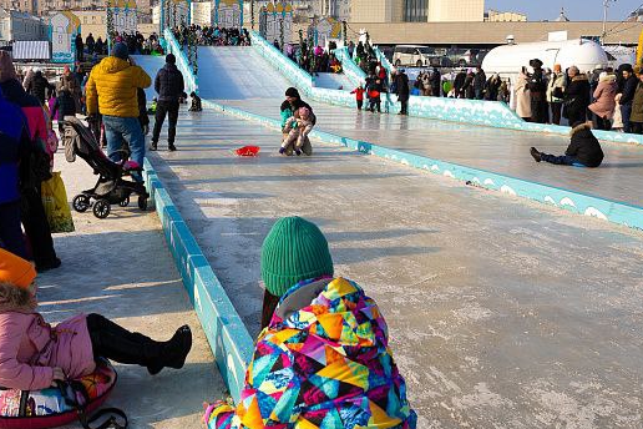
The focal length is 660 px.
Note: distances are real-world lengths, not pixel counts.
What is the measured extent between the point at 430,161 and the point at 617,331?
18.1 ft

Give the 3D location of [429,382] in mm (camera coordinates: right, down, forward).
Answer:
(480, 753, 3094)

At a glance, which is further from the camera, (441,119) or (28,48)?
(28,48)

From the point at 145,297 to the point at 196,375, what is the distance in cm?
119

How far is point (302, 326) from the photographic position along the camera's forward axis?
1749mm

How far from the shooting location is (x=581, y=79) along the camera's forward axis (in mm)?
12313

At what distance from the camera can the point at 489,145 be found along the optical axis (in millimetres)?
12006

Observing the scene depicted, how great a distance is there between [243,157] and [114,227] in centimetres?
412

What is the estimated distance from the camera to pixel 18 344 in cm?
265

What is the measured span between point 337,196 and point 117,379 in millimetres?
4324

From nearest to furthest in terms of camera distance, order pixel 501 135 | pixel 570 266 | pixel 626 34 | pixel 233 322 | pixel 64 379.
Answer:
1. pixel 64 379
2. pixel 233 322
3. pixel 570 266
4. pixel 501 135
5. pixel 626 34

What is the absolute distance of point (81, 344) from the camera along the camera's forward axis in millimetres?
2844

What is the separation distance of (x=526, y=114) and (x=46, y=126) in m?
12.7

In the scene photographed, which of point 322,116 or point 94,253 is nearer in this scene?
point 94,253

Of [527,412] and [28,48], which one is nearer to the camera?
[527,412]

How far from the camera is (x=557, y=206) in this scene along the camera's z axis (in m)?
6.75

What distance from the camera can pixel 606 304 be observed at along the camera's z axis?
13.5ft

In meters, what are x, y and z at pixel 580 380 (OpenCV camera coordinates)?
(1.16, 0.75, 3.17)

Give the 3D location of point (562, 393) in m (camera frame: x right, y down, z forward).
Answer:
(1.04, 0.77, 3.05)

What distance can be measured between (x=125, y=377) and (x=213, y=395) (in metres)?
0.49

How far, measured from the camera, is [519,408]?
290 centimetres

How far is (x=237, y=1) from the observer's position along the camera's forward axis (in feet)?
133

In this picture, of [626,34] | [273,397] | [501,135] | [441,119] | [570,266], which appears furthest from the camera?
[626,34]
